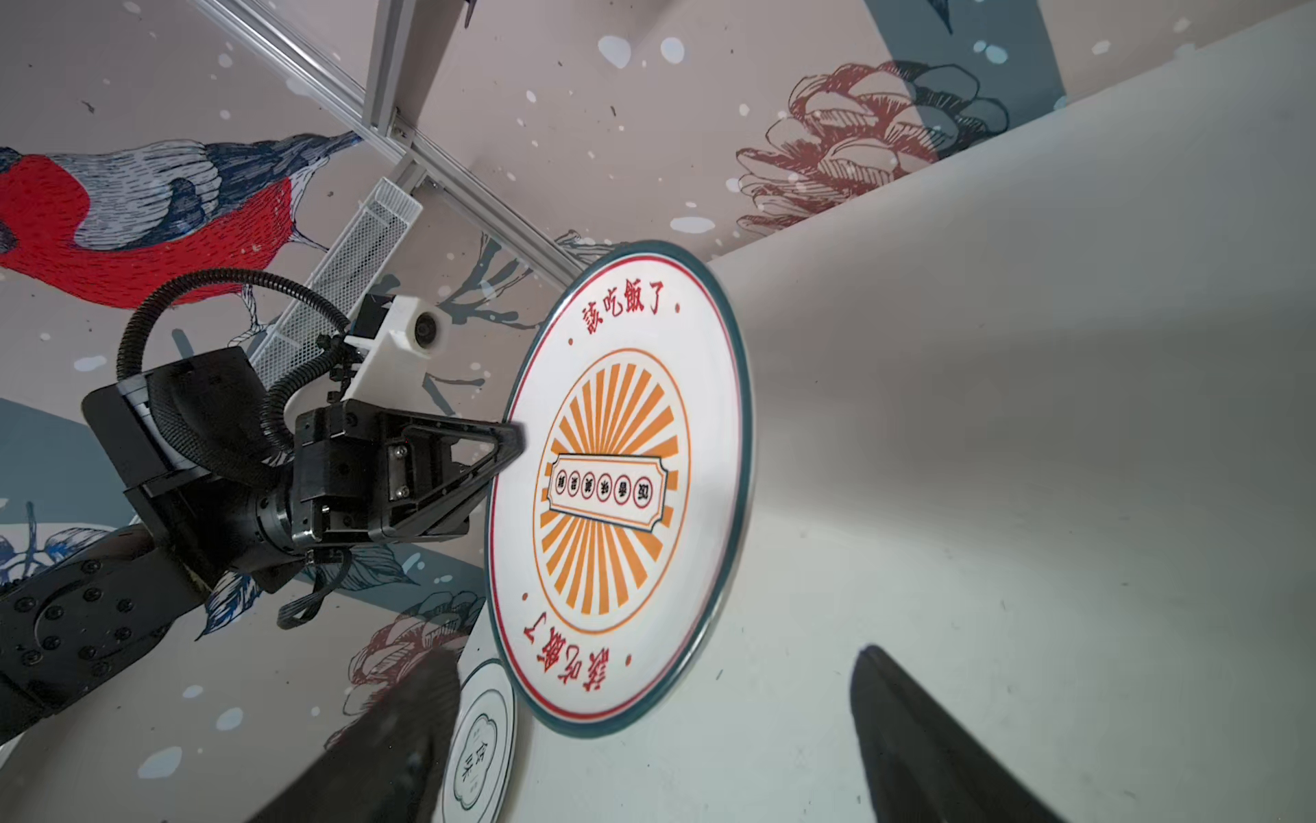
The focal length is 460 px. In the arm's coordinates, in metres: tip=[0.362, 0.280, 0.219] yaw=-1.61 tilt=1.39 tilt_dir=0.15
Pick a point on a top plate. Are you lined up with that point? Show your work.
Top plate: pixel (619, 504)
Going straight down, the gripper lands at: (1004, 808)
Gap right in the picture ≈ -0.042 m
Gap up in the picture ≈ 0.073 m
Picture right, in the arm's axes = (cos(yaw), sin(yaw)) = (cos(-1.61), sin(-1.61)) = (-0.039, -0.999)
Picture up, in the arm's axes = (-sin(yaw), cos(yaw)) = (0.999, -0.039)
Move = gap right × picture right + gap up × picture up = -0.042 × (-0.039, -0.999) + 0.073 × (0.999, -0.039) = (0.075, 0.039) m
New position = tip + move = (0.362, 0.280) + (0.075, 0.039) = (0.437, 0.319) m
Length of the move = √(0.075² + 0.039²) = 0.085 m
Lined up (within 0.02 m)? 0.085 ≥ 0.02, so no
